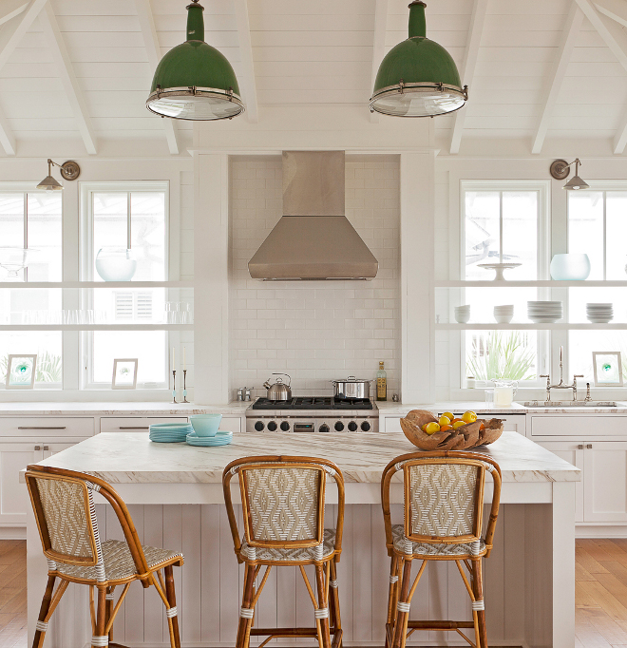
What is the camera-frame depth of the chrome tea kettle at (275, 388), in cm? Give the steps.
Opposite edges: (263, 386), (290, 386)
Real size across the view ≈ 21.2 cm
Size in the image = 290 − 263 = 27 px
Focal length ≈ 630 px
Distance = focal length × real size / size in the image = 630 × 21.2 / 27 = 494.7 cm
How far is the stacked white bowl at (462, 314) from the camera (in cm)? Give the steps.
Opposite edges: (462, 305), (462, 323)
Real size across the view ≈ 15.0 cm
Size in the image = 323 − 305 = 18 px
Distance = focal length × real size / size in the image = 630 × 15.0 / 18 = 525.0 cm
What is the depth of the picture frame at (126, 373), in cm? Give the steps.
Opposite edges: (124, 358), (124, 389)
Real size across the view ≈ 26.0 cm
Size in the image = 389 − 358 = 31 px
Distance = focal length × real size / size in the image = 630 × 26.0 / 31 = 528.4 cm
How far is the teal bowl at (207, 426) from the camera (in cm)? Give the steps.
Opposite edges: (189, 418), (221, 418)
Real size across the view ≈ 16.0 cm
Size in the image = 221 − 189 = 32 px
Distance = focal length × real size / size in the image = 630 × 16.0 / 32 = 315.0 cm
